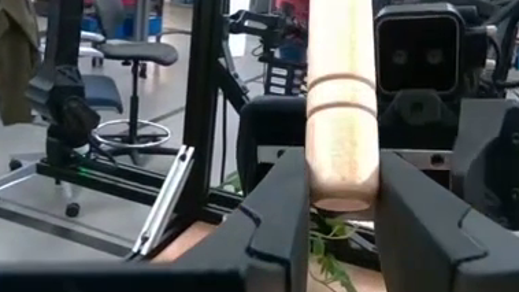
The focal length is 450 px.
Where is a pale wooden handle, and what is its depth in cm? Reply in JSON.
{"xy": [341, 96], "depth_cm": 10.2}
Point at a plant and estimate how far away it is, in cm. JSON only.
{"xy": [336, 230], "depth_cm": 52.7}
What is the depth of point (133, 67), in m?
2.678
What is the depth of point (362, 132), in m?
0.099
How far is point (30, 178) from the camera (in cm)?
237.8
